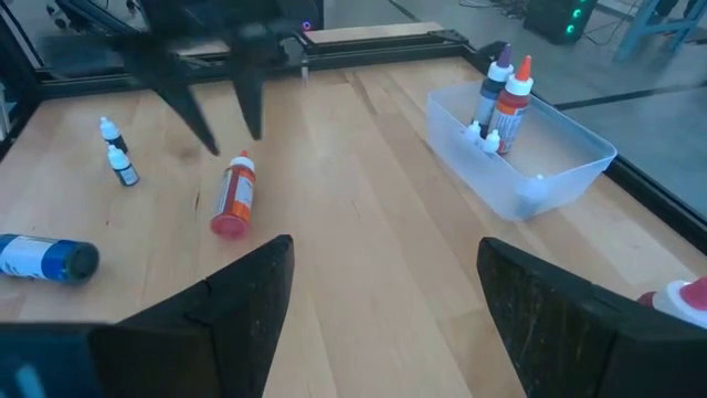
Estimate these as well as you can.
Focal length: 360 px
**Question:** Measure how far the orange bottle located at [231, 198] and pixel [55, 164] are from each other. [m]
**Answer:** 0.262m.

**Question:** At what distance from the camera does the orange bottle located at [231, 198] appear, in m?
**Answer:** 0.349m.

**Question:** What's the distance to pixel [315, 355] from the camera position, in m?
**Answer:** 0.274m.

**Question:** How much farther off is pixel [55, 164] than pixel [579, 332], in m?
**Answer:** 0.367m.

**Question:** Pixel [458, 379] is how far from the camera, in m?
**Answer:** 0.263m.

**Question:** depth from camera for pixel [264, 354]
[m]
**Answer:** 0.085m.

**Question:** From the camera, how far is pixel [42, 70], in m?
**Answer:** 0.548m.

